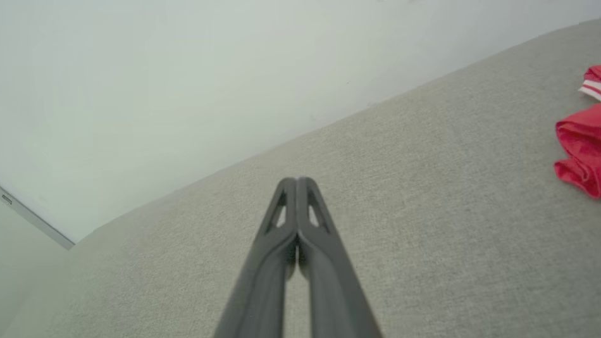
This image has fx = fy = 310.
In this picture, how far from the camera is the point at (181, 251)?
Approximately 0.393 m.
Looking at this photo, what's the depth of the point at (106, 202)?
Approximately 0.928 m.
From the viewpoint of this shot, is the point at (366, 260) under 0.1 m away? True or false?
False.
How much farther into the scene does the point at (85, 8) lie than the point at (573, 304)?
Approximately 0.434 m.
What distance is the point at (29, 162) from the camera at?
Approximately 0.871 m.
